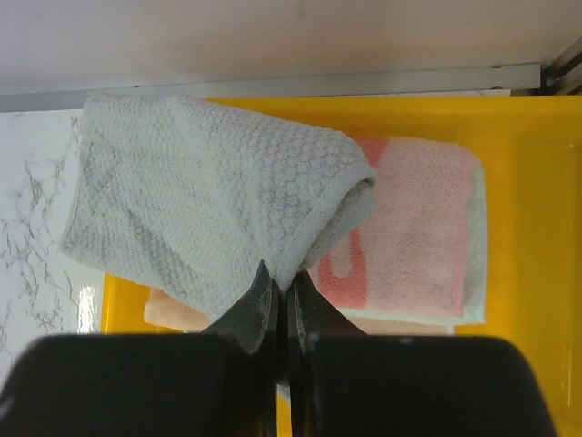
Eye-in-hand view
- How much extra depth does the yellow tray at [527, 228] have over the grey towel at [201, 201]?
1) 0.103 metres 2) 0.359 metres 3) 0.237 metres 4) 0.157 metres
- 1)
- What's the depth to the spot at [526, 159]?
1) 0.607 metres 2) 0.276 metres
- 2)
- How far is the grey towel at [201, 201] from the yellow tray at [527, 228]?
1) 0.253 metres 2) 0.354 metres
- 1)
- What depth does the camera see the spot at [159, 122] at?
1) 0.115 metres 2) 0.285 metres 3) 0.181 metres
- 3)
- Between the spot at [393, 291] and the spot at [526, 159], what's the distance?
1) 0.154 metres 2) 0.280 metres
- 1)
